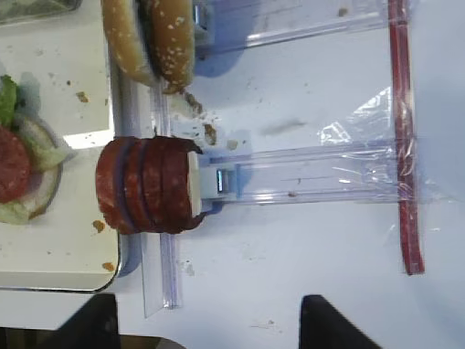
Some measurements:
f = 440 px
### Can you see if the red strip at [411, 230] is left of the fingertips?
No

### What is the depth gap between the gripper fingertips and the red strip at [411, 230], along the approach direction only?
0.150m

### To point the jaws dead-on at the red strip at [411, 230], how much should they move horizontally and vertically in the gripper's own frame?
Right: 0.125m, then down: 0.041m

